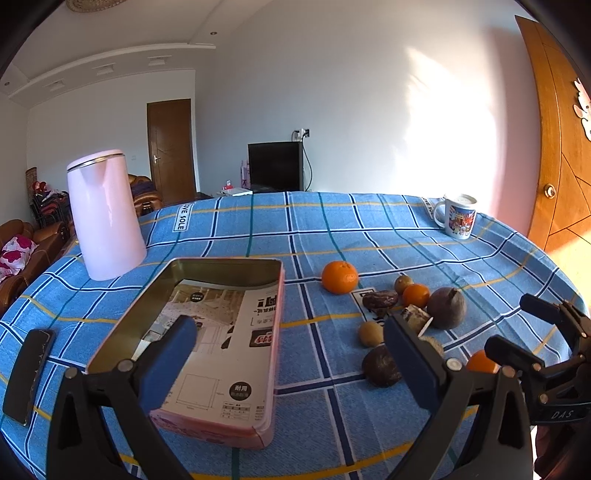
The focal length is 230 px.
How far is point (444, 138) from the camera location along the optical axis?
89.3 centimetres

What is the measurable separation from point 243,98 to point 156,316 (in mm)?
2752

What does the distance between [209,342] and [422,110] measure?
4.641ft

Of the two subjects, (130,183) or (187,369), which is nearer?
(187,369)

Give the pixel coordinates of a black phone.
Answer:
(27, 376)

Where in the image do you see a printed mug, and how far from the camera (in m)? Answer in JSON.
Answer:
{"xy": [457, 217], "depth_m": 0.416}

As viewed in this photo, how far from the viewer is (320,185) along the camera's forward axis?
5.715 feet

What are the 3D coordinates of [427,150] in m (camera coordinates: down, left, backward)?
(-0.577, -0.780, -1.004)

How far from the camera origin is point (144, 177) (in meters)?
3.071

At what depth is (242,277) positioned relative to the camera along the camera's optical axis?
0.282m

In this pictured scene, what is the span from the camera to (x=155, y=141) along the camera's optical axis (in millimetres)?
3238

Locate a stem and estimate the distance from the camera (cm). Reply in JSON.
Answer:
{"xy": [446, 307], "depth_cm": 19.1}

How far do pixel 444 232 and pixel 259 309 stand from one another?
0.500 m

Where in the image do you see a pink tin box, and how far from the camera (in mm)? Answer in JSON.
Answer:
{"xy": [206, 343], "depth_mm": 203}

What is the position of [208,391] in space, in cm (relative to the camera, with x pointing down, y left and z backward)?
(11.7, 6.8, -15.5)

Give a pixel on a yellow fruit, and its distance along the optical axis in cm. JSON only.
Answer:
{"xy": [370, 333], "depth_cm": 19.4}

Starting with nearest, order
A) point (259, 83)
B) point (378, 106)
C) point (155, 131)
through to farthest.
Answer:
1. point (378, 106)
2. point (259, 83)
3. point (155, 131)

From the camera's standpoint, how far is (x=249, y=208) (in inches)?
18.82

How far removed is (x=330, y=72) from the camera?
125.3 centimetres

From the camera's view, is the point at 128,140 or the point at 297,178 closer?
the point at 297,178

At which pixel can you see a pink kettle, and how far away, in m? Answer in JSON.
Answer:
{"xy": [106, 214], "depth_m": 0.276}

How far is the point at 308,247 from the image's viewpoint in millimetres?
396

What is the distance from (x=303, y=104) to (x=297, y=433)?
1991mm
